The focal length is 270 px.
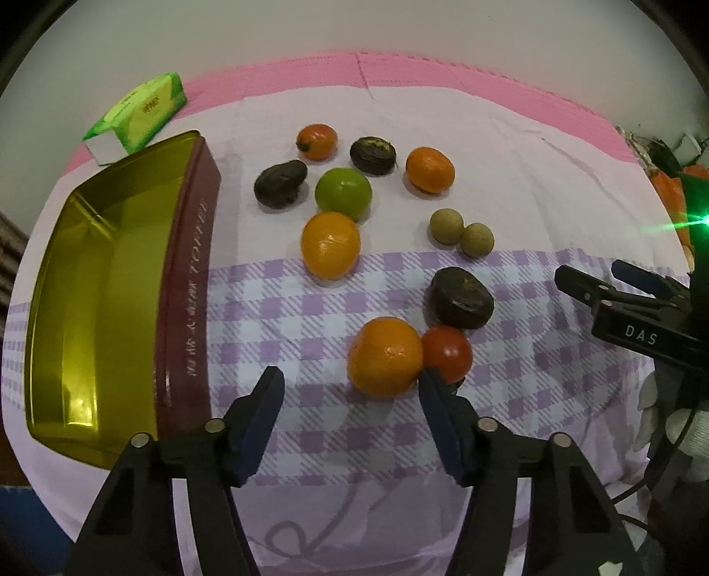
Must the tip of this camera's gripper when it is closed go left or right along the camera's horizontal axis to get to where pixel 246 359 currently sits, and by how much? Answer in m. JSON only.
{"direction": "left", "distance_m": 0.062}

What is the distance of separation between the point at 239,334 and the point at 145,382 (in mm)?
81

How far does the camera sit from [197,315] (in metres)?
0.15

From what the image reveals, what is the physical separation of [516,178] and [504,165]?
0.02 m

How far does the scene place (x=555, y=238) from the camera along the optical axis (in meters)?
0.19

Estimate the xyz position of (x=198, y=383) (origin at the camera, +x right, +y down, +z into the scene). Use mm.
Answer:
(-87, 47, 132)

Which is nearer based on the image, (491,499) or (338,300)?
(491,499)

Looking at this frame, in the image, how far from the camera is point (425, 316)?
162 mm

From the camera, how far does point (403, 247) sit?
0.18m

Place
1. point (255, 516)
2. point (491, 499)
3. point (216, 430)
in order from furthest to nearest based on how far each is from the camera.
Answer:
point (255, 516) > point (216, 430) > point (491, 499)

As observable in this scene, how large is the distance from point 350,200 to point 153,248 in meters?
0.16

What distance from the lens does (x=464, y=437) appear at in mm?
69

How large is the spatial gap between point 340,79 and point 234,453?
1.273 feet

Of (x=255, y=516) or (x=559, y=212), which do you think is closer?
(x=255, y=516)

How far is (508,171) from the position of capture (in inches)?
8.46

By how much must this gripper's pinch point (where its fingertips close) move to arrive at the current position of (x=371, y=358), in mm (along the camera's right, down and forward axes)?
(8, -8, -11)

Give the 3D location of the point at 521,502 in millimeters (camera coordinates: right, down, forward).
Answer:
(113, 136, 118)

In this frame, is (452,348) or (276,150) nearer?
(452,348)

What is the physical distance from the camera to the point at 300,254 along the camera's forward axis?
17.4 centimetres

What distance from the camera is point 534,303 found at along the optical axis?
167 mm

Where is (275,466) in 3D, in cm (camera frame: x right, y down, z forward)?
(-4.3, 9.4, 12.8)

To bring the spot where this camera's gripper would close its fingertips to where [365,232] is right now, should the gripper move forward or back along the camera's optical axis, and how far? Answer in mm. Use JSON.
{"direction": "forward", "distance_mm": 51}

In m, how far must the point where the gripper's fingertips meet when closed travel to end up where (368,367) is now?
0.01

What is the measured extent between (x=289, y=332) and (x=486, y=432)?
0.388 ft

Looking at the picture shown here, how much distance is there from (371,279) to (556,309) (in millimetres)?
146

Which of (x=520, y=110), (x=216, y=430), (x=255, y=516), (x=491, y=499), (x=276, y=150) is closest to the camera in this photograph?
(x=491, y=499)

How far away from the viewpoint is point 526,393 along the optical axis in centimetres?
14.6
